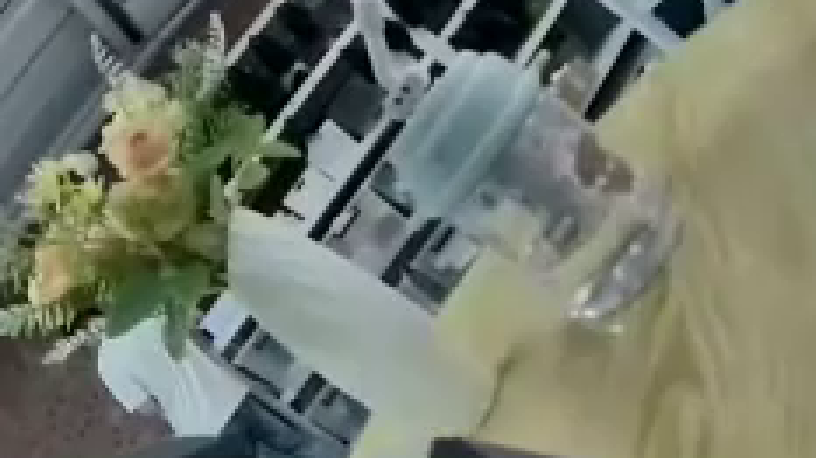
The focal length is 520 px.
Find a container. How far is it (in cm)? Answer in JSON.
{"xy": [495, 159], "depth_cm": 23.7}
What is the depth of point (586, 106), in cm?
270.7
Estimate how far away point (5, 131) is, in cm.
290.4
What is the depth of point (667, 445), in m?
0.174
